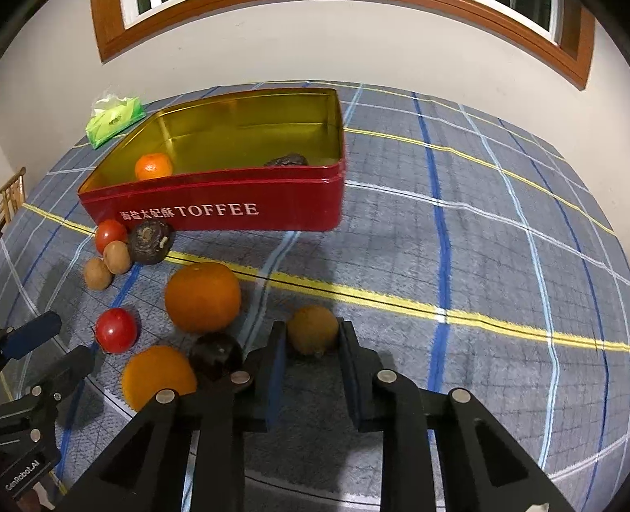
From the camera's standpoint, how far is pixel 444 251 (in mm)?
160

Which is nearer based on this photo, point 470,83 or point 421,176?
point 421,176

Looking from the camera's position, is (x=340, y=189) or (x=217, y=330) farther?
(x=340, y=189)

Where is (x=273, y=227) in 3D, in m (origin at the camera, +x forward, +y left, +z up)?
(0.169, 0.028, 0.020)

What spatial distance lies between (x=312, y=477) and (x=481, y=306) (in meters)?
0.140

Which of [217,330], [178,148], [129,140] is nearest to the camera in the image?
[217,330]

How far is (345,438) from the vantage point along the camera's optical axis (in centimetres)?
9.6

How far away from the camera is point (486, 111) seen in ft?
1.366

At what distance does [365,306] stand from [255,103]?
0.258m

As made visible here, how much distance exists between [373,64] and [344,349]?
57.0cm

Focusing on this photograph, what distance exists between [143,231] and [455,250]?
0.222 m

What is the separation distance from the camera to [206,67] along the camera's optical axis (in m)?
0.469

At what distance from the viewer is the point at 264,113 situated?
26.4 cm

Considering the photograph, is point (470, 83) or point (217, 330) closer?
point (217, 330)

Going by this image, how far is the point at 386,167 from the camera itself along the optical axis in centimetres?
22.2

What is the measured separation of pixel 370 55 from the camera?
0.404 m

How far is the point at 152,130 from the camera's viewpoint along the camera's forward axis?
0.244 metres

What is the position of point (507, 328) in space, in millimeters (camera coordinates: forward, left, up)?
(124, -127, -46)

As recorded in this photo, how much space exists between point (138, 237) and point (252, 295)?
9.5cm

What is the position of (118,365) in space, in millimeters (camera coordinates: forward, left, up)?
(110, 124, -67)

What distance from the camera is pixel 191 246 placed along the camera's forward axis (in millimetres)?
164

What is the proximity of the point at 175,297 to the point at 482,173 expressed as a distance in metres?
0.309

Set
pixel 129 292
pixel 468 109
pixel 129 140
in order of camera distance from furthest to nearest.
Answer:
pixel 468 109 > pixel 129 140 > pixel 129 292
